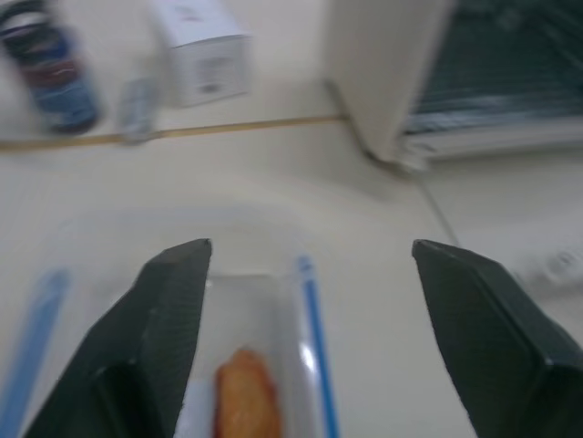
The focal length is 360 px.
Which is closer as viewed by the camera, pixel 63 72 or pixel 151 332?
pixel 151 332

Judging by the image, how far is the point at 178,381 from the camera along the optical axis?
2.86 inches

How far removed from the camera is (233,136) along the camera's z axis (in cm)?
33.8

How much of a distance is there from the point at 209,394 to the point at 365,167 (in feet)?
0.71

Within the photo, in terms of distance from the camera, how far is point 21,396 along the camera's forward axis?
6.58 inches

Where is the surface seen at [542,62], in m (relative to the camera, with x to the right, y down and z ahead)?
(0.262, -0.165, 0.370)

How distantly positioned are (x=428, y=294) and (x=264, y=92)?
330mm

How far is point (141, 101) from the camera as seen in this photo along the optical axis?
13.22 inches

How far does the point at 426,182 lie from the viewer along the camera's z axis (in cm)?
31.1

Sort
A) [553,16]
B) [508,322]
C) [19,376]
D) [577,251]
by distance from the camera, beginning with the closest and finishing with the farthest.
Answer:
1. [508,322]
2. [19,376]
3. [577,251]
4. [553,16]

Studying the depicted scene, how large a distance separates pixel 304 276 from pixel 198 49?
232mm

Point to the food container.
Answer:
(244, 310)

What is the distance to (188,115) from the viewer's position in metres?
0.36

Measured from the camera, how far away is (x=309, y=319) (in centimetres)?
18.1

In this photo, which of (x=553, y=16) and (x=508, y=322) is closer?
(x=508, y=322)

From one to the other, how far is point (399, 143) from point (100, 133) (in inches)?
10.49

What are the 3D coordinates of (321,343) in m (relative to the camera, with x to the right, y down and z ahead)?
(0.015, 0.060, 0.176)

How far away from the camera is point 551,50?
0.37 meters
